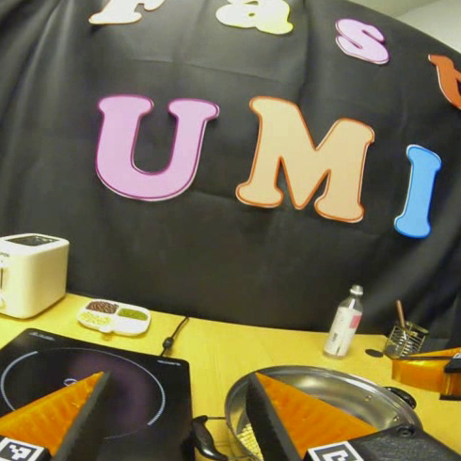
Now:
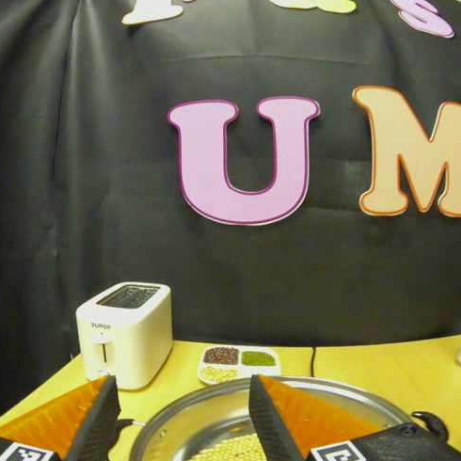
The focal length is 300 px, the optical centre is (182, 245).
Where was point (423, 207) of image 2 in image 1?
[299, 205]
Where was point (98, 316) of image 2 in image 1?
[2, 247]
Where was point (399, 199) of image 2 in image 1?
[274, 194]
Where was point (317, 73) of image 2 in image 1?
[229, 83]
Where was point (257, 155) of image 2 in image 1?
[160, 144]
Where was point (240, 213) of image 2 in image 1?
[136, 188]
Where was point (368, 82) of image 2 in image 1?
[269, 94]
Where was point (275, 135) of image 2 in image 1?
[177, 129]
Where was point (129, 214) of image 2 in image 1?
[48, 180]
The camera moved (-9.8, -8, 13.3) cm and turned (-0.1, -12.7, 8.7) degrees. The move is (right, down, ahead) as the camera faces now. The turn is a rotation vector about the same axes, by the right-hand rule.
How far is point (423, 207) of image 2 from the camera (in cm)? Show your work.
In image 1: (299, 205)
Lens distortion: too large to triangulate
Estimated depth ≈ 48.6 cm
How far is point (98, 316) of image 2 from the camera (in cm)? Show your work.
In image 1: (2, 247)
Lens distortion: too large to triangulate
Estimated depth ≈ 45.3 cm
